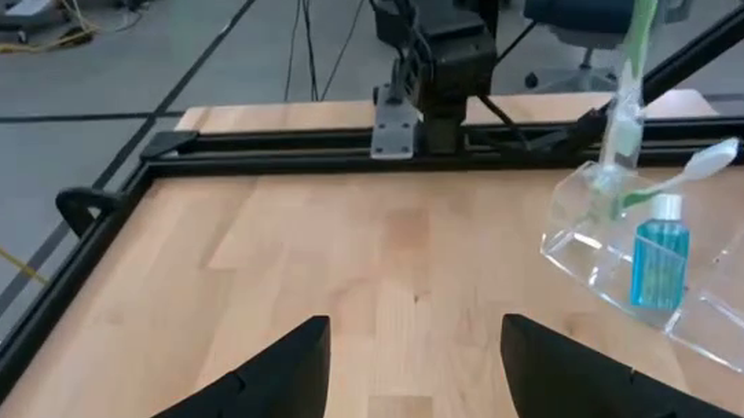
fingertips—the white cap distance?
32.2 cm.
How far do I shift left or right to line up with the small teal bottle?
Right 21.0 cm.
How deep is the small teal bottle relative to the fingertips, in the gripper's pointing direction?
22.4 cm.
